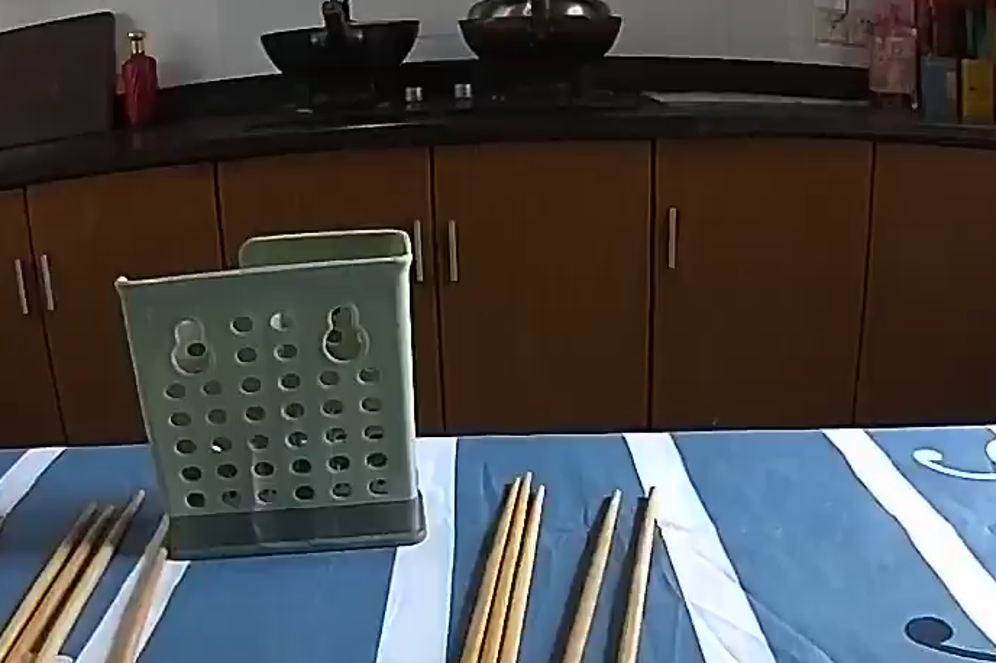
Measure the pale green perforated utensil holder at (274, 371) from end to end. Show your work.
Actual size ≈ 15.3 cm
Edges: (262, 238), (284, 548)
Size in the image = √((284 - 262)² + (548 - 238)²) = 311 px
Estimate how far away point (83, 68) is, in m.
1.80
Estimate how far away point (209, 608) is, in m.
0.38
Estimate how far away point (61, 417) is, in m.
1.61
